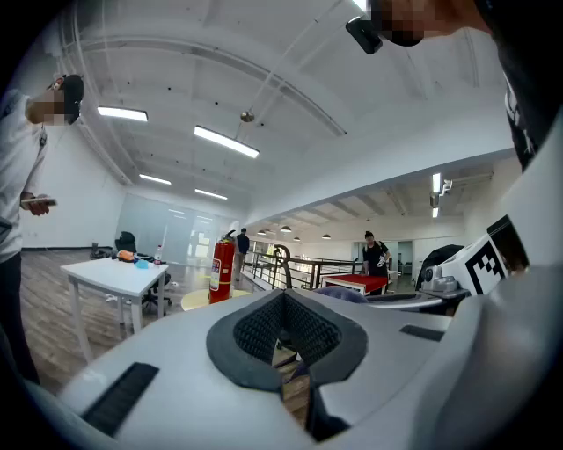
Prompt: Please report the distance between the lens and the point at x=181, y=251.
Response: Around 4.68 m

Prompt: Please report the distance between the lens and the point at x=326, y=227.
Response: Around 6.77 m

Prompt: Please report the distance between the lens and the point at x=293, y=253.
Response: Around 6.92 m

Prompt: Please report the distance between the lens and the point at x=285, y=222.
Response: Around 6.56 m

